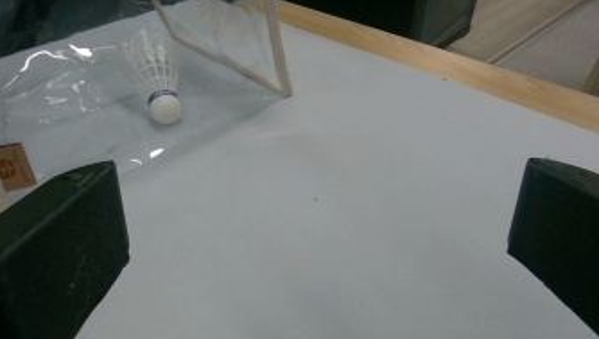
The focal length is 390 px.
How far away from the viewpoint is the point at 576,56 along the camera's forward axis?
1.914 meters

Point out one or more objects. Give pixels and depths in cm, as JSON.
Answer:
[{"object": "small brown label", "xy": [11, 165], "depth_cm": 23.4}]

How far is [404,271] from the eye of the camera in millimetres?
220

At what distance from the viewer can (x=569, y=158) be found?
29.0cm

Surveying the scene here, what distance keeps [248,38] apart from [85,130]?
165mm

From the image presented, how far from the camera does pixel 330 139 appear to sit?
1.036 ft

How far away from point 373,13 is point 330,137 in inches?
51.64

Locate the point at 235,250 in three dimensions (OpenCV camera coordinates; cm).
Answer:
(-3.9, 4.9, 23.5)

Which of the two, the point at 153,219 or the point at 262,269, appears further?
the point at 153,219

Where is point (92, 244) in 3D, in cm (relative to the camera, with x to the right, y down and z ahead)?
(-4.0, 1.5, 7.4)

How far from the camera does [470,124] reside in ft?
1.068

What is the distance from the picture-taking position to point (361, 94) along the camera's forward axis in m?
0.366

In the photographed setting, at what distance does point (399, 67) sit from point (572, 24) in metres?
2.388

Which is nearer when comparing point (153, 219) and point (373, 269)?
point (373, 269)

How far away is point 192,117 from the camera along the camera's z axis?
0.344 metres

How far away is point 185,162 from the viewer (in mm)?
299

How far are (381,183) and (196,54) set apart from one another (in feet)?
0.905

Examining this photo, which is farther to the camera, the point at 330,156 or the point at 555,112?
the point at 555,112
